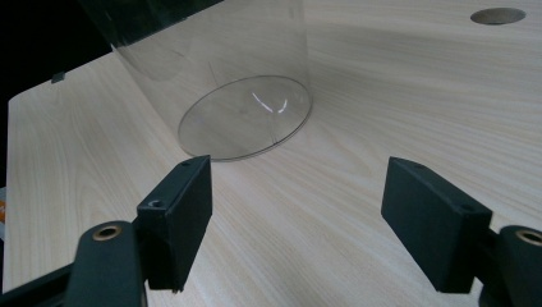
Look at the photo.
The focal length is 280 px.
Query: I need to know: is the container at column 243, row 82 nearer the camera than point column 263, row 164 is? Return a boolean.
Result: True
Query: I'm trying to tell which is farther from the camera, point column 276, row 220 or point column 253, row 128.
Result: Point column 253, row 128.
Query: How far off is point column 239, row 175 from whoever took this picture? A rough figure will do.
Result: 22 cm.
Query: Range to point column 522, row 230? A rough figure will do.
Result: 6 cm.
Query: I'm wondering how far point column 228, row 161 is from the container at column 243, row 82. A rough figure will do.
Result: 7 cm.
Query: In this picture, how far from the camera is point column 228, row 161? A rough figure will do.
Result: 24 cm.
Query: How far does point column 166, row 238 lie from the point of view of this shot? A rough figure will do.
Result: 7 cm.
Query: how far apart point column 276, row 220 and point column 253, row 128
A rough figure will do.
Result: 8 cm.
